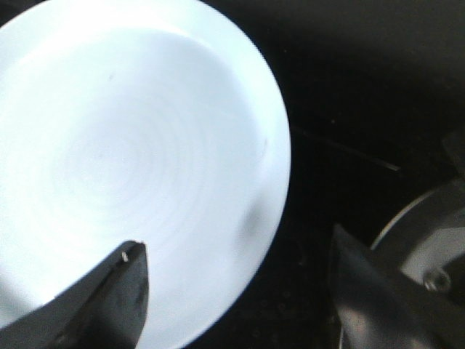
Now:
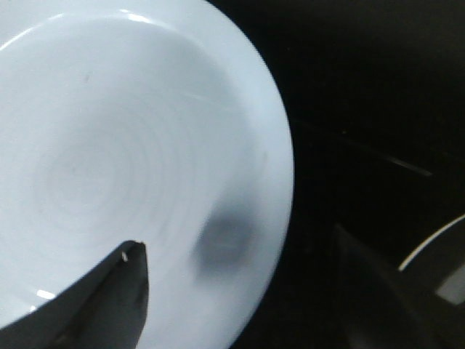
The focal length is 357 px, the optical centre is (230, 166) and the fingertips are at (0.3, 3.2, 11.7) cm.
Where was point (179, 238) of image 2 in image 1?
[190, 216]
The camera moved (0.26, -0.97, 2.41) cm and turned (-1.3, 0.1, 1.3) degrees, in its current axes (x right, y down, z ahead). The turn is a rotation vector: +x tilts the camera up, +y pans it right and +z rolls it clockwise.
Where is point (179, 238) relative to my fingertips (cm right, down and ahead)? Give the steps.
Match in image 1: (190, 216)
Lens distortion: small
Without the rotation = (190, 216) rotated by (1.3, -0.1, -1.3) degrees = (191, 209)
Shift in y = 209 − 238 = -29 px
Pixels from centre = 209 − 166 = 43 px
Depth = (focal length × move down − pixels from centre × move ahead) ÷ shift = (357 × (-0.97) − 43 × 2.41) ÷ (-29) = (-346.29 − 103.63) ÷ (-29) = -449.92 ÷ (-29) = 15.5 cm
Right of the camera = (x − centre x) × depth ÷ focal length = (179 − 230) × 15.5 ÷ 357 = -2.2 cm
Down from the camera = (y − centre y) × depth ÷ focal length = (238 − 166) × 15.5 ÷ 357 = 3.1 cm
Offset = (right, down, depth) − fingertips = (-2.2, 3.1, 15.5) − (0.3, 3.2, 11.7) = (-2.5, -0.1, 3.8) cm
Between the fingers? no
